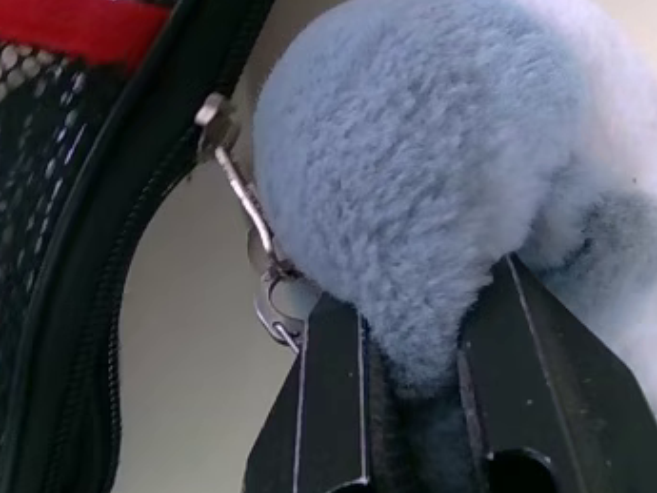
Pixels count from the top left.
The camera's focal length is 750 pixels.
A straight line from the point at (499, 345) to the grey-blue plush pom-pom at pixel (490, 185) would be 17 mm long.
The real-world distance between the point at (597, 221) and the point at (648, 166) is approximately 12 mm.
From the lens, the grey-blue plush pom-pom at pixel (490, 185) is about 76 mm away.
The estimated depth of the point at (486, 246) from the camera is 76 mm.
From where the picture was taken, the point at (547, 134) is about 77 mm away.
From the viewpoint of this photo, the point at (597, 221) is 84 mm away.
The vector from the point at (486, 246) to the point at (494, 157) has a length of 9 mm.
